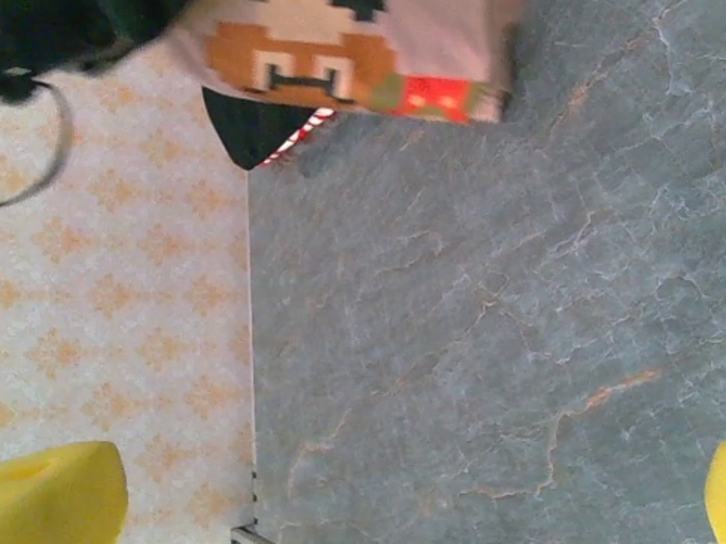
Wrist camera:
From the camera's point of view, is pixel (240, 477) or pixel (485, 467) farther away?
Pixel (240, 477).
From the camera's point of view, is pixel (151, 230) or pixel (339, 388) farther away?
Pixel (151, 230).
From the camera's point of view, is pixel (6, 67) or pixel (601, 444) farther away?
Pixel (601, 444).
